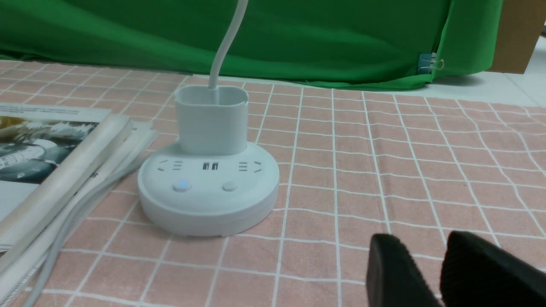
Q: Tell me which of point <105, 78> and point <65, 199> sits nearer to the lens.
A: point <65, 199>
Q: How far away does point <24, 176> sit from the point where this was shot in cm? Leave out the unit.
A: 33.1
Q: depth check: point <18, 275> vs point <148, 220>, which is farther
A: point <148, 220>
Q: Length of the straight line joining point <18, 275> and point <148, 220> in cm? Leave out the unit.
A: 10.2
